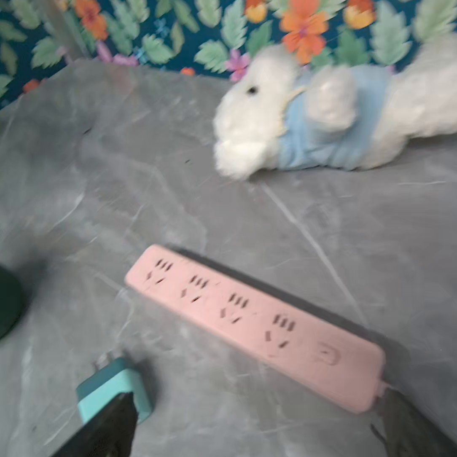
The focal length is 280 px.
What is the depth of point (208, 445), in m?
0.210
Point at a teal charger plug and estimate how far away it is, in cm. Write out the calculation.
Pixel: (116, 378)
Opposite edges: (76, 388), (145, 388)
Size in pixels = 145 - 76 = 69 px
Physical size ≈ 5.2 cm
Distance from the camera = focal length × physical size / size in pixels = 280 × 5.2 / 69 = 21.1 cm
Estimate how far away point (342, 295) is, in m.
0.257
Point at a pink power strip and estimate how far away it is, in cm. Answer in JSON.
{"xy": [307, 348], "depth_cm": 20.8}
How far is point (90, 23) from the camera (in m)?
0.608
